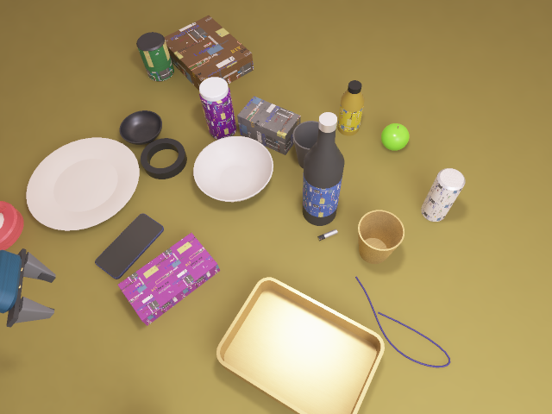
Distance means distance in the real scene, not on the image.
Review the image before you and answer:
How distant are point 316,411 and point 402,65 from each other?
914mm

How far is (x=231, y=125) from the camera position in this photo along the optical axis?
3.412ft

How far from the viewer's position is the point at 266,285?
2.777 ft

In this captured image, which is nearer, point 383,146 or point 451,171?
point 451,171

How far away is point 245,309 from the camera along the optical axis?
800 millimetres

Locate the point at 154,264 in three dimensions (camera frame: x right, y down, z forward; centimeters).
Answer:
(-24.6, 11.6, 86.4)

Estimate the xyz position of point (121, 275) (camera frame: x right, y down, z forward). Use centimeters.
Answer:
(-32.3, 14.3, 88.9)

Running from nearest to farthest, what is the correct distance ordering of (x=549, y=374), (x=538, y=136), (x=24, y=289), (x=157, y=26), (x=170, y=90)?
(x=549, y=374) → (x=24, y=289) → (x=538, y=136) → (x=170, y=90) → (x=157, y=26)

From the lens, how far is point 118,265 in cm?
89.9

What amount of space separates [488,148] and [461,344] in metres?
0.49

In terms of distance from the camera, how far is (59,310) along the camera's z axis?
86.2 cm

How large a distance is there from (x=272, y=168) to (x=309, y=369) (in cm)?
43.0

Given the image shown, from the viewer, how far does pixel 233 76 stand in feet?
3.81

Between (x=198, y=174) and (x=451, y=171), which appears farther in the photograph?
(x=198, y=174)

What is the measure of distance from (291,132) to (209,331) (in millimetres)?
485

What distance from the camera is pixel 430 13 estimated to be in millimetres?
1292

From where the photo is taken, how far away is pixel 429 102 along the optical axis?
1.11 m
